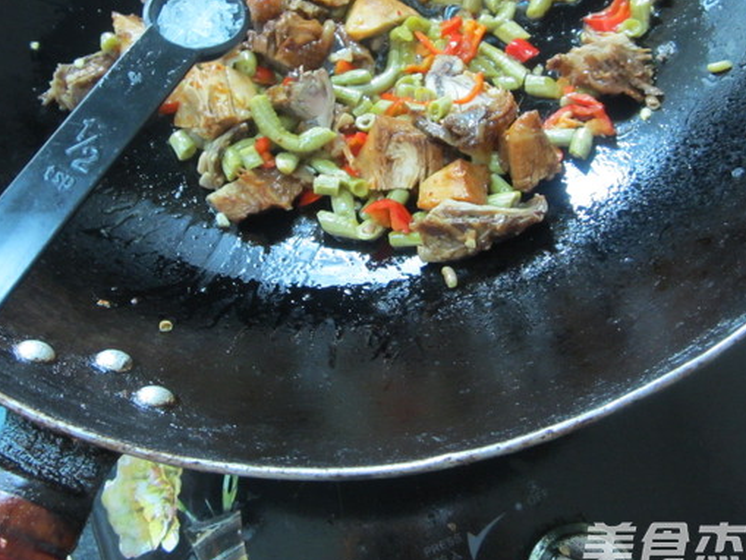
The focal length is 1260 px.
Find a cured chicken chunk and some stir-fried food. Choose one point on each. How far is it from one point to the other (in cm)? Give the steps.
Cured chicken chunk: at (472, 227), depth: about 32.7 cm
Stir-fried food: at (400, 6), depth: about 38.0 cm
Offset in the image plane: about 6.7 cm
Depth offset = 38.0 - 32.7 = 5.3 cm
Distance = sqrt(offset in the image plane^2 + depth offset^2) = sqrt(6.7^2 + 5.3^2) = 8.5 cm
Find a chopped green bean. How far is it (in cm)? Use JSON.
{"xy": [282, 132], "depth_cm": 35.8}
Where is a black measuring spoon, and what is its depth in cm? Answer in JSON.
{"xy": [87, 148], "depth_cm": 28.0}
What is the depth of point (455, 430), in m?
0.280
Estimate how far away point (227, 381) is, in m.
0.307
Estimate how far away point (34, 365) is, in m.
0.287
